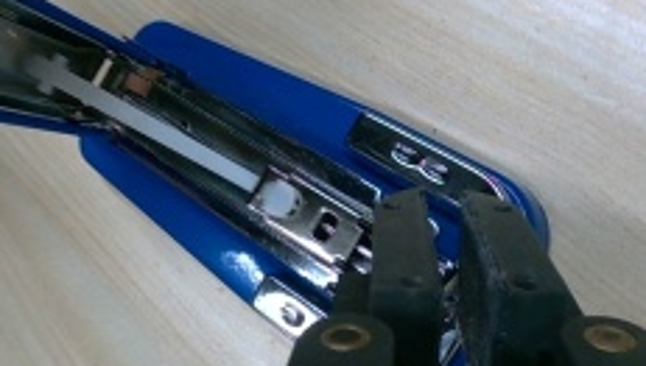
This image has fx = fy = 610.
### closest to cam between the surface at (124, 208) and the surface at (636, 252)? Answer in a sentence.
The nearer to the camera, of the surface at (124, 208) and the surface at (636, 252), is the surface at (636, 252).

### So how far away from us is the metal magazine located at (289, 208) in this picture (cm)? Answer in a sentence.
Relative to the camera, the metal magazine located at (289, 208) sits at a depth of 14.6 cm.

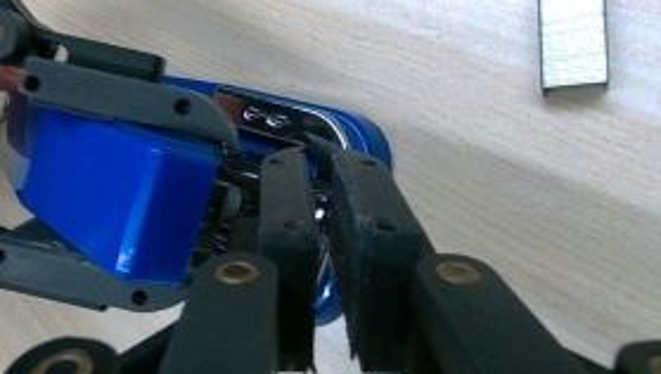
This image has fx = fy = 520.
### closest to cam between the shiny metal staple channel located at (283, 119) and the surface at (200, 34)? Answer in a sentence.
The nearer to the camera, of the shiny metal staple channel located at (283, 119) and the surface at (200, 34), is the shiny metal staple channel located at (283, 119).

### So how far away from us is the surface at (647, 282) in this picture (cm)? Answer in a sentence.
Relative to the camera, the surface at (647, 282) sits at a depth of 11.2 cm.

